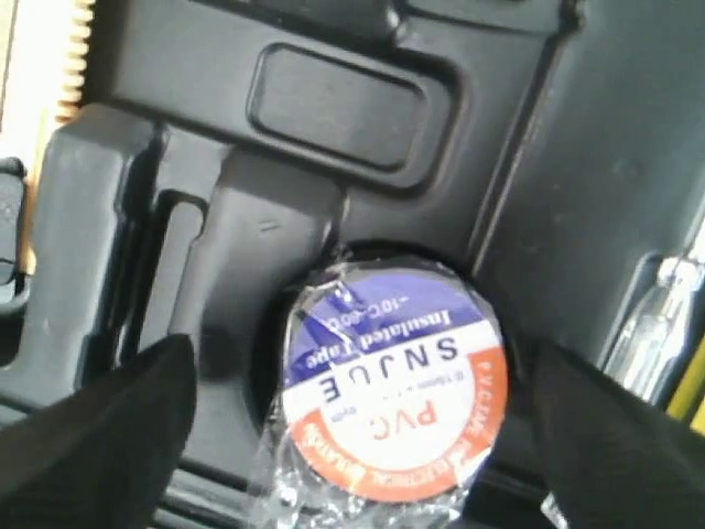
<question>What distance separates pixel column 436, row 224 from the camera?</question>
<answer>About 137 mm.</answer>
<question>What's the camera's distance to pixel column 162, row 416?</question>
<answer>About 103 mm.</answer>
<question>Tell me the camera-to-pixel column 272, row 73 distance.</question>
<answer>About 136 mm.</answer>
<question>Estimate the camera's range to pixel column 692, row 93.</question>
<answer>About 124 mm.</answer>
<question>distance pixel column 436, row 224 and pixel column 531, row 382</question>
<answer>About 46 mm.</answer>
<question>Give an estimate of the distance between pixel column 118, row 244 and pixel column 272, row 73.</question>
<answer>About 57 mm.</answer>
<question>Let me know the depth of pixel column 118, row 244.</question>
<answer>About 134 mm.</answer>
